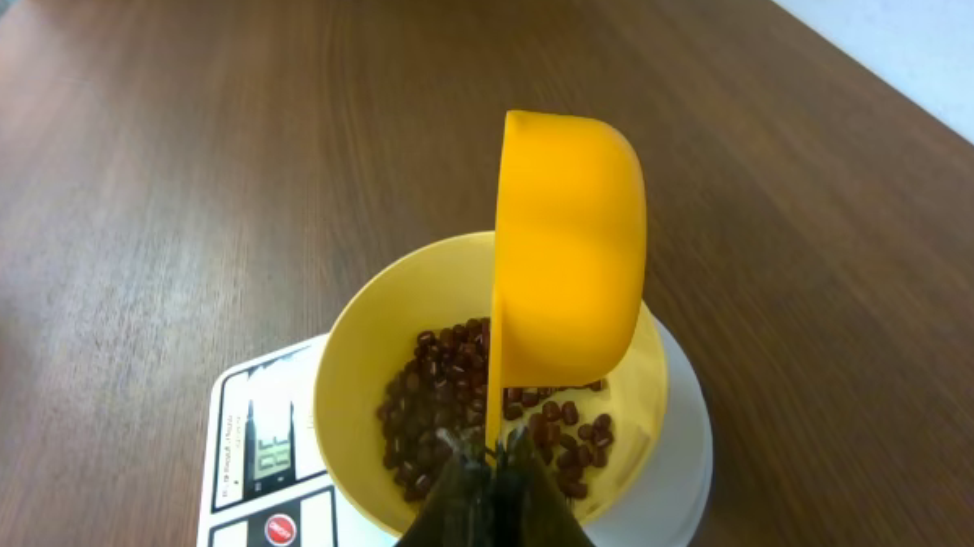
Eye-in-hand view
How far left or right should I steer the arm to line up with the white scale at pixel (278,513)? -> It comes to 94 mm to the left.
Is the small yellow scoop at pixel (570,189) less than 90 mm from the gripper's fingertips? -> yes
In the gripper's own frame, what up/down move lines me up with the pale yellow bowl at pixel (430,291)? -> For the arm to point straight at the pale yellow bowl at pixel (430,291), its up/down shift in the gripper's frame is 32 mm down.
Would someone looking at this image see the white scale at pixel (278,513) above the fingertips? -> No.
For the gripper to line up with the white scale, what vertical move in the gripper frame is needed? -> A correction of 114 mm down.
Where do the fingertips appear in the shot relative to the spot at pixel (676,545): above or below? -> The fingertips appear above the spot at pixel (676,545) in the shot.
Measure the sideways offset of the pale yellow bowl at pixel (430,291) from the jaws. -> 31 mm to the left, approximately.
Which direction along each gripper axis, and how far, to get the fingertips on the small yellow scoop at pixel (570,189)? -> Move 13 mm to the right, 42 mm up and 26 mm forward.
